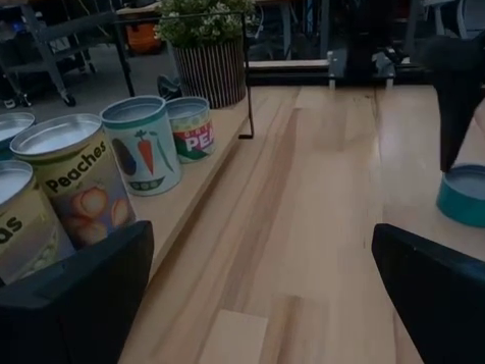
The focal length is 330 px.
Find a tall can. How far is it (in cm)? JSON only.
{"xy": [187, 109], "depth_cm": 39.6}
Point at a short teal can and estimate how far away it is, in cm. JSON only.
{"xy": [479, 189], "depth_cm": 32.7}
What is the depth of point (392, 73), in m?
0.630
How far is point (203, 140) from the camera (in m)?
0.383
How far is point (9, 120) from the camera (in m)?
0.281
